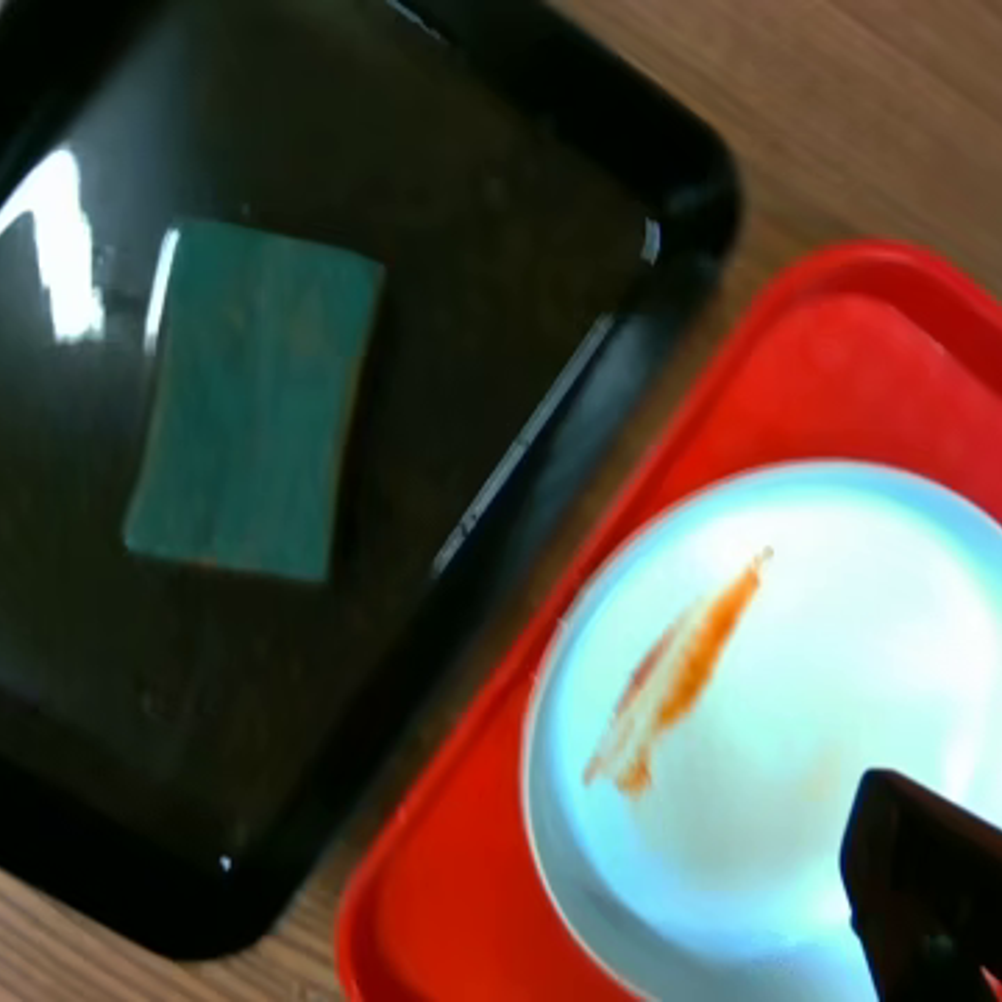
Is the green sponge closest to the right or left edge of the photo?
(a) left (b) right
(a)
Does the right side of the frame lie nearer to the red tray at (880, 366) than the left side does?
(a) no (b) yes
(b)
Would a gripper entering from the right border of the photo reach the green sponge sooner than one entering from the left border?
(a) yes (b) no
(b)
